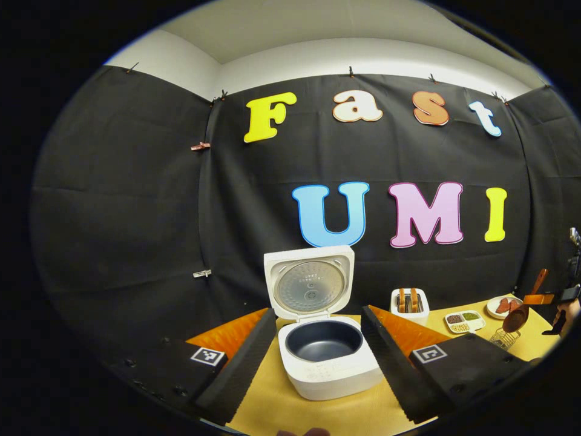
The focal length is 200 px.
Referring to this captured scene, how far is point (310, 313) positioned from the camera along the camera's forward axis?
0.51m

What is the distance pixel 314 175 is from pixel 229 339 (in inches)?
30.68

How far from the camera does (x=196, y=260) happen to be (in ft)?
2.85

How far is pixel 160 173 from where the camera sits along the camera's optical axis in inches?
28.69

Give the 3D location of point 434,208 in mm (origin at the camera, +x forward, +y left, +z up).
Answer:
(633, -582, 48)

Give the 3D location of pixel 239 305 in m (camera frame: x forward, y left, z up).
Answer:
(0.913, 0.281, -0.522)

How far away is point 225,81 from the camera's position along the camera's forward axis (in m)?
0.98

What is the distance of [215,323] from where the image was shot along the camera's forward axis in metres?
0.85

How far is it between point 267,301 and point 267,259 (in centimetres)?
55.7

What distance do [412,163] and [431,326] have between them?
0.77 metres

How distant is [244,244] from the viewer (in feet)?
2.95

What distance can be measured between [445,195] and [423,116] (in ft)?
1.47

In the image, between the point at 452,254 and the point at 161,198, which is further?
the point at 161,198

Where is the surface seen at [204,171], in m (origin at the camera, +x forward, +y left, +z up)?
(0.954, 0.469, 0.285)

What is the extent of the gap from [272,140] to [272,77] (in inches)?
21.36

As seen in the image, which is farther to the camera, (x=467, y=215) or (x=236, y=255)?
(x=236, y=255)

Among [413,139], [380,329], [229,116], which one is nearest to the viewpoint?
[380,329]

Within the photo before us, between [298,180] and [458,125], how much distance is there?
0.87m

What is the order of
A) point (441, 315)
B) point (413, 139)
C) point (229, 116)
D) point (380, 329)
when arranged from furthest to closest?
1. point (229, 116)
2. point (413, 139)
3. point (441, 315)
4. point (380, 329)

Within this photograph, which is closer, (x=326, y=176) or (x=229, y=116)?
(x=326, y=176)

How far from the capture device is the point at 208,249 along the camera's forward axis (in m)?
0.92

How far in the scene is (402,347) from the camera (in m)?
0.07

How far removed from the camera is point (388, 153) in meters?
0.71
